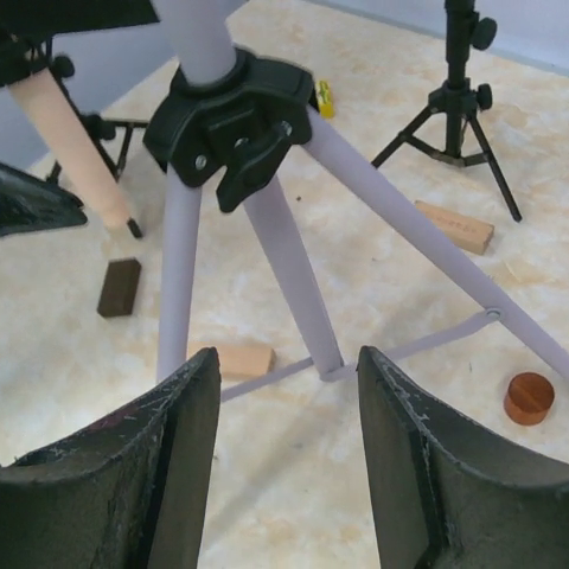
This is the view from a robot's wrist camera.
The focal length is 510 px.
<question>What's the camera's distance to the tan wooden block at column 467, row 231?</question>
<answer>Approximately 0.442 m.</answer>
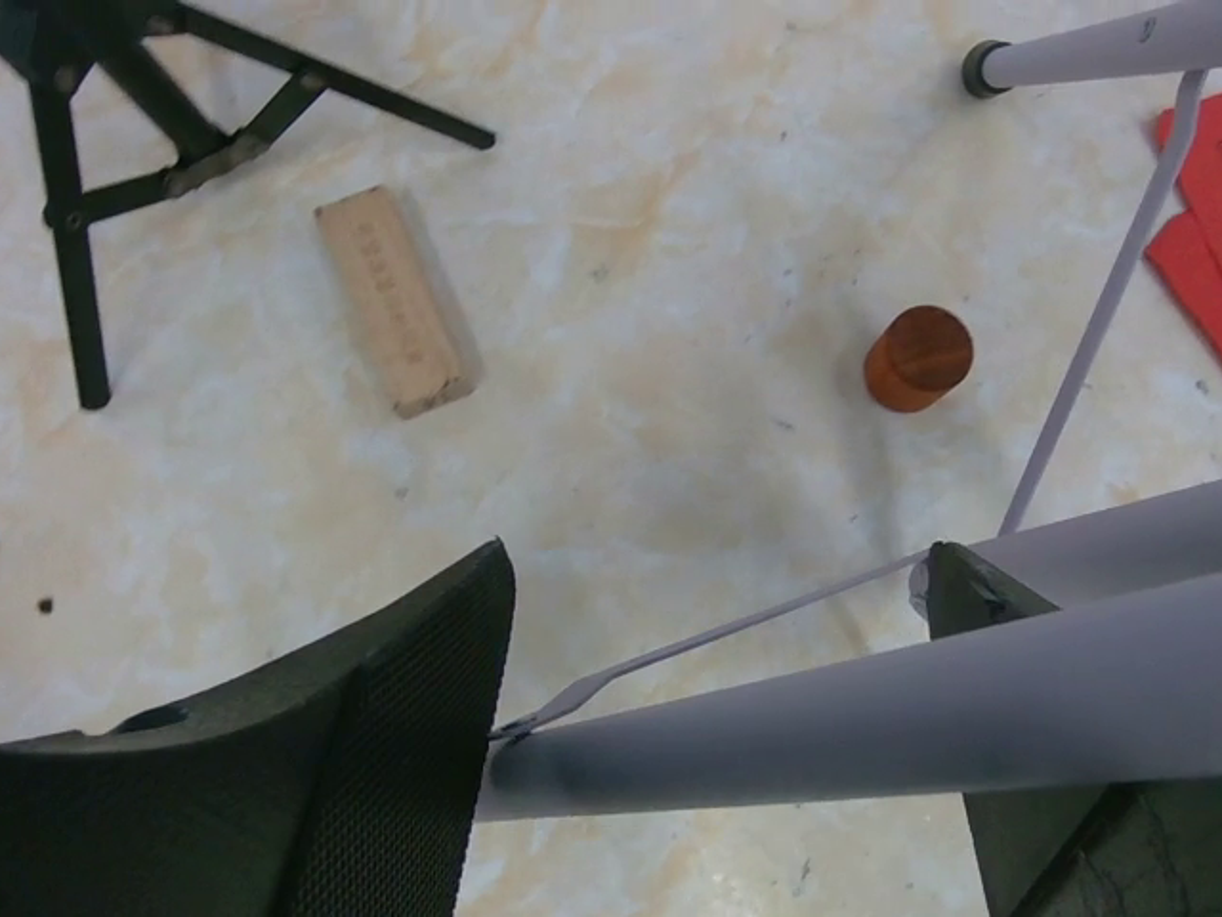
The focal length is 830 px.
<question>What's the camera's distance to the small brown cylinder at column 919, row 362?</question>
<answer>Approximately 0.262 m.</answer>
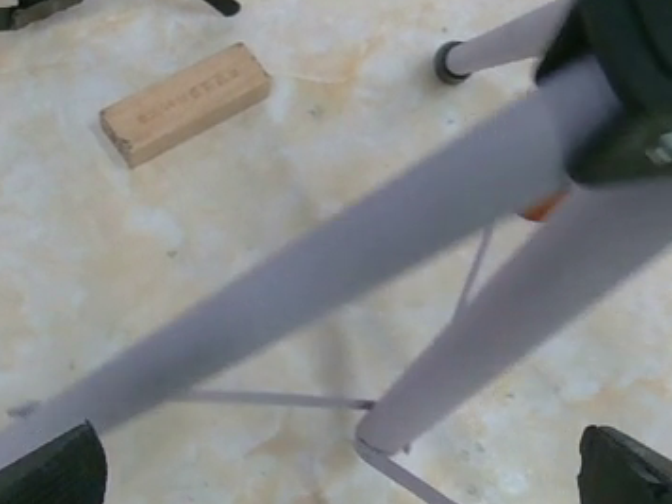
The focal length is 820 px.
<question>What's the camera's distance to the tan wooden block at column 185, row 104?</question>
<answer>Approximately 0.361 m.</answer>
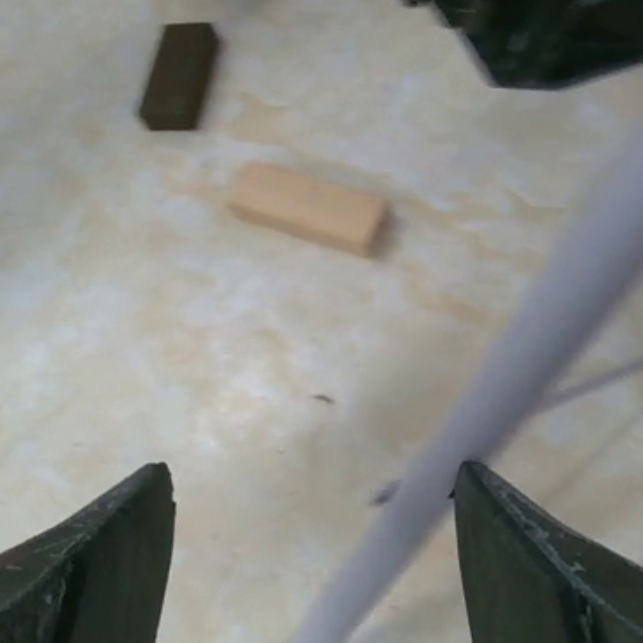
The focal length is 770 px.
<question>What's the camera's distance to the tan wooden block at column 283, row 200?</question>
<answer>Approximately 0.357 m.</answer>
